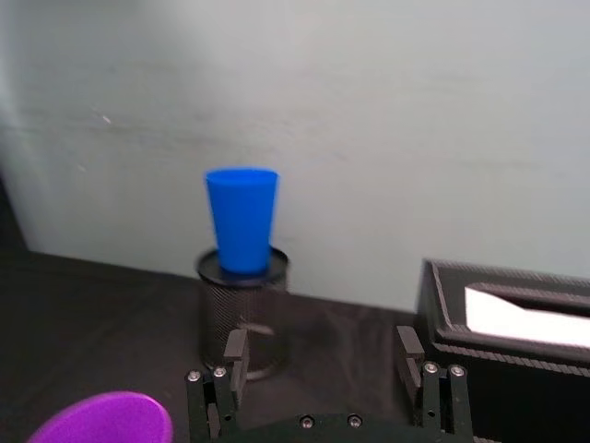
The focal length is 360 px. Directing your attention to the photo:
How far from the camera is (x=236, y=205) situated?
0.286 meters

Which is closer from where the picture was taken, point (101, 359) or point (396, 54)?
point (101, 359)

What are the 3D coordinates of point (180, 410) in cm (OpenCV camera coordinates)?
(-9.2, 15.2, 29.1)

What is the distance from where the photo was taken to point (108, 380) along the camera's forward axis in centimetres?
31.7

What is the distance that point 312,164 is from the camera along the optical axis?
2.362 ft

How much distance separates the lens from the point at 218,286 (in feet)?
0.967

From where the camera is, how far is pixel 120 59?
738mm

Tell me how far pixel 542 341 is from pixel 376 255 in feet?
1.711

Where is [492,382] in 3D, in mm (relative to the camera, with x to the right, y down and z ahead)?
(132, 107, 240)

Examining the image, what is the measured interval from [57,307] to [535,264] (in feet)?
2.584

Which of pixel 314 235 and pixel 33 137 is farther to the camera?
pixel 33 137

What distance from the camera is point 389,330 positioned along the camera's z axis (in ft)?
1.327

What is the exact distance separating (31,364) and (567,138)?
2.641 ft

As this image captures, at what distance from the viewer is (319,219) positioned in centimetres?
75.4

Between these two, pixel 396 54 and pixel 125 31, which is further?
pixel 125 31

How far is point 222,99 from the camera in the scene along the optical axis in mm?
717

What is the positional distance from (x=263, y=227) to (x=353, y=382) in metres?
0.165

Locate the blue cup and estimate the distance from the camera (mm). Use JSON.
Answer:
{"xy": [242, 218], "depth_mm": 291}
